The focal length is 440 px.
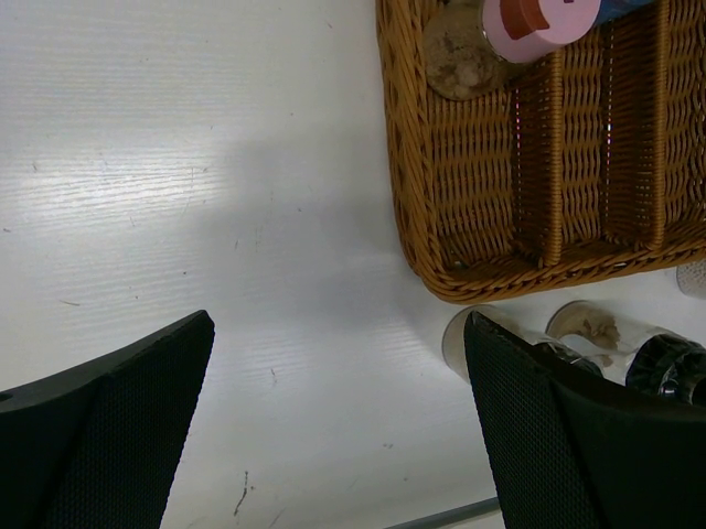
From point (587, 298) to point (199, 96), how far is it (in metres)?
0.359

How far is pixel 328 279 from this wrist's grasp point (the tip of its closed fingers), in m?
0.178

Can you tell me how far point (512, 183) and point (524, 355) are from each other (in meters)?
0.272

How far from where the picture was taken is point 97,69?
264mm

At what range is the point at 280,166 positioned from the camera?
0.992ft

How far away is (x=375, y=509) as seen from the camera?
1.246ft

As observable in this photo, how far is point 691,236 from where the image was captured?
345 millimetres

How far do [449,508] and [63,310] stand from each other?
0.362 meters

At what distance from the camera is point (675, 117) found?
14.28 inches

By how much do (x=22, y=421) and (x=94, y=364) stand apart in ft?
0.115

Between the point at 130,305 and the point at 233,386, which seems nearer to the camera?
the point at 130,305

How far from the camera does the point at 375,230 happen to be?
0.328m

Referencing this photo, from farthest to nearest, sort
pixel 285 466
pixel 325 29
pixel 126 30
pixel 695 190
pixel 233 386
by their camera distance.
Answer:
pixel 695 190
pixel 285 466
pixel 233 386
pixel 325 29
pixel 126 30

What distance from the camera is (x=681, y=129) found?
366 millimetres

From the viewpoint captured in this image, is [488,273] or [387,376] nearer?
[488,273]

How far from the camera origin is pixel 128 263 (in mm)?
290

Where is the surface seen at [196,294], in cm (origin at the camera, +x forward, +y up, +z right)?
(30.5, -1.9, -11.0)

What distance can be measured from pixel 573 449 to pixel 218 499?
0.341m

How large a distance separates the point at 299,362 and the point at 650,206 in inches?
11.28

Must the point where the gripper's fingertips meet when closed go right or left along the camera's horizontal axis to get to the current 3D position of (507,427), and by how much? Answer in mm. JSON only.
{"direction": "right", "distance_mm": 43}

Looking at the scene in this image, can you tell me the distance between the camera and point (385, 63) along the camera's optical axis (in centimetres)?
29.5

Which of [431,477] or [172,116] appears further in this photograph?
[431,477]

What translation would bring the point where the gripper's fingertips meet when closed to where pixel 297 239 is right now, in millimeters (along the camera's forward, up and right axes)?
(166, 38, -34)

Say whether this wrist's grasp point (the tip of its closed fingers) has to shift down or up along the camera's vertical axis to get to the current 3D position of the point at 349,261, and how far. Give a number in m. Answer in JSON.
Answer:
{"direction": "up", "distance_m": 0.022}

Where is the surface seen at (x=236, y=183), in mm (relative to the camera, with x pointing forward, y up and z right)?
(297, 58, -80)

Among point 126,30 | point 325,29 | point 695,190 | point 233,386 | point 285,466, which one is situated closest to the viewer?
point 126,30

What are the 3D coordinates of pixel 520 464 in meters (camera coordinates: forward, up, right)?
(0.096, -0.044, 0.037)
